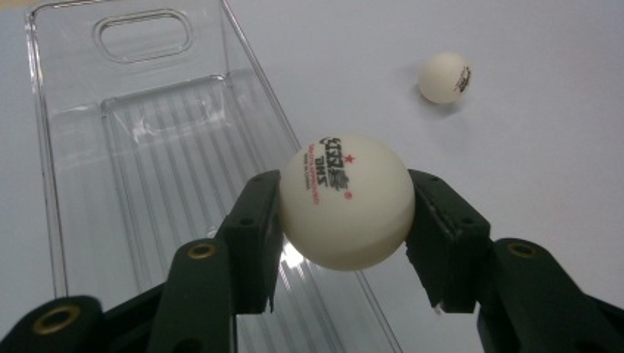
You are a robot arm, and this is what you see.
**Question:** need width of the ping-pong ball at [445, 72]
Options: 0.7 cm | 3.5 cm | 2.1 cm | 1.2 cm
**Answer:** 3.5 cm

